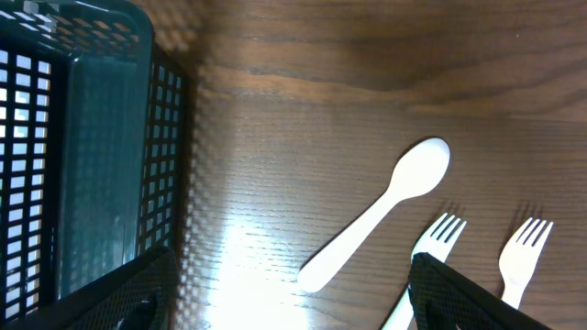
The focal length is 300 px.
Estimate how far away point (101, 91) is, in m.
0.240
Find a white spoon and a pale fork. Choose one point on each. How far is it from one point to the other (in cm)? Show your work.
White spoon: pixel (423, 165), depth ≈ 22.8 cm
Pale fork: pixel (520, 253), depth ≈ 22.8 cm
Offset in the image plane ≈ 10.2 cm
Depth offset = 22.8 − 22.8 = 0.0 cm
Straight-line distance = √(offset in the image plane² + depth offset²) = √(10.2² + 0.0²) = 10.2 cm
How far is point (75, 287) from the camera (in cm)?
25.5
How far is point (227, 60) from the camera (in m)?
0.236
